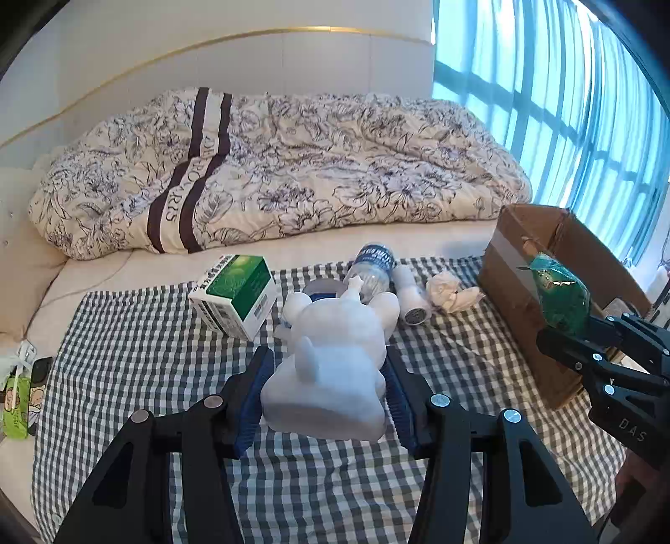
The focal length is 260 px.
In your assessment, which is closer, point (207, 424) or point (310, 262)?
point (207, 424)

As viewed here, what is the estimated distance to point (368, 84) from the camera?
2.918 feet

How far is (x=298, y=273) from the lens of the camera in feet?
1.35

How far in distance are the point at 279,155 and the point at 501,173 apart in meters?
0.59

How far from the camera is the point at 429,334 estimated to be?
32.5cm

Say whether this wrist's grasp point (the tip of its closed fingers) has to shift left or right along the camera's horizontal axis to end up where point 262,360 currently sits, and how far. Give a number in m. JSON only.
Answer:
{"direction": "left", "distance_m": 0.024}

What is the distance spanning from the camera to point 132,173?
536 mm

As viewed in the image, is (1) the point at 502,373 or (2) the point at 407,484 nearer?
(2) the point at 407,484

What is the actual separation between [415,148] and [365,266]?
0.46m

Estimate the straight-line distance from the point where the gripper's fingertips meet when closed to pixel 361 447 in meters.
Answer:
0.17

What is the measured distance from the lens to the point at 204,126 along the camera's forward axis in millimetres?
595

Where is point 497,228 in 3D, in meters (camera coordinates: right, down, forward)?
(0.254, -0.087, 0.311)

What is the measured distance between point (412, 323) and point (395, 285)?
0.07m

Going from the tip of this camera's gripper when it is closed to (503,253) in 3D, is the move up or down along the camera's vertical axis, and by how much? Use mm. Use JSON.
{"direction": "up", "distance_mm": 83}

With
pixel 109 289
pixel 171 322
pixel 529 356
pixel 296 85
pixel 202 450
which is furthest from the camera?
pixel 296 85

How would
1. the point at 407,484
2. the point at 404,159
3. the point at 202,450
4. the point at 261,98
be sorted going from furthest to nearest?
the point at 261,98
the point at 404,159
the point at 407,484
the point at 202,450

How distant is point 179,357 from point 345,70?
121.1cm

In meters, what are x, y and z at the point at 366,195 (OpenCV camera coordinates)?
(0.082, -0.180, 0.480)

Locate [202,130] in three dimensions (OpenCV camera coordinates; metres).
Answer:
(-0.358, -0.459, 0.591)

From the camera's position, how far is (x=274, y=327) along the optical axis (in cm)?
34.1

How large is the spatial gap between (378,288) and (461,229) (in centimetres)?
31.3

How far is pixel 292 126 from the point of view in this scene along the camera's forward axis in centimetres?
66.0

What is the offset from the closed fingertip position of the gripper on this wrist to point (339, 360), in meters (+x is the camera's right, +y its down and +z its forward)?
(0.005, -0.011, -0.050)

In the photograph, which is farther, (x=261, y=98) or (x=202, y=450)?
(x=261, y=98)

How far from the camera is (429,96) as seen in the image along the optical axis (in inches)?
36.76

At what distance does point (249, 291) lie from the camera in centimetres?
30.6

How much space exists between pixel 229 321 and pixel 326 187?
32.4 centimetres
